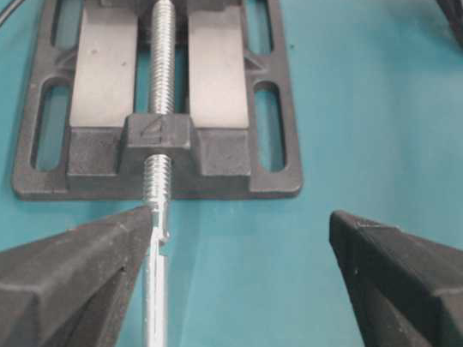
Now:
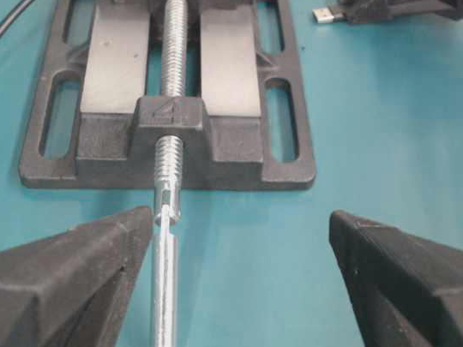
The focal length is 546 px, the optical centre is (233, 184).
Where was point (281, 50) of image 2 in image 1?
[270, 51]
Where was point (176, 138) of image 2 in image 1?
[164, 156]
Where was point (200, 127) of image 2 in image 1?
[187, 146]
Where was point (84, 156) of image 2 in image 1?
[75, 172]
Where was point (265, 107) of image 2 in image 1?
[253, 114]
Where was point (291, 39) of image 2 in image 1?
[280, 40]
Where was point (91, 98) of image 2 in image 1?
[80, 112]
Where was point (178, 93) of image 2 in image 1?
[166, 108]
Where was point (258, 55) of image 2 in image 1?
[246, 59]
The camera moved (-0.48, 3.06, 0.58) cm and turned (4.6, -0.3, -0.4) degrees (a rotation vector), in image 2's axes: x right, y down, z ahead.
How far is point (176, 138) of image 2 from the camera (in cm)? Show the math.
Match in image 1: (164, 156)
Lens distortion: small
Corrected for the turn = (164, 156) rotated by (-4.6, 0.3, 0.4) degrees = (167, 199)
Disparity in y = 199 − 138 = 61 px
Pixels from centre = 199 − 184 = 15 px
Depth = (focal length × move down − pixels from centre × move ahead) ÷ disparity = (546 × 3.06 − 15 × 0.58) ÷ 61 = (1670.76 − 8.7) ÷ 61 = 1662.06 ÷ 61 = 27.2 cm
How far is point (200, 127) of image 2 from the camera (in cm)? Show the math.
Match in image 1: (187, 146)
Lens distortion: small
Corrected for the turn = (187, 146) rotated by (-4.6, 0.3, 0.4) degrees = (190, 190)
Disparity in y = 190 − 127 = 63 px
Pixels from centre = 190 − 184 = 6 px
Depth = (focal length × move down − pixels from centre × move ahead) ÷ disparity = (546 × 3.06 − 6 × 0.58) ÷ 63 = (1670.76 − 3.48) ÷ 63 = 1667.28 ÷ 63 = 26.5 cm
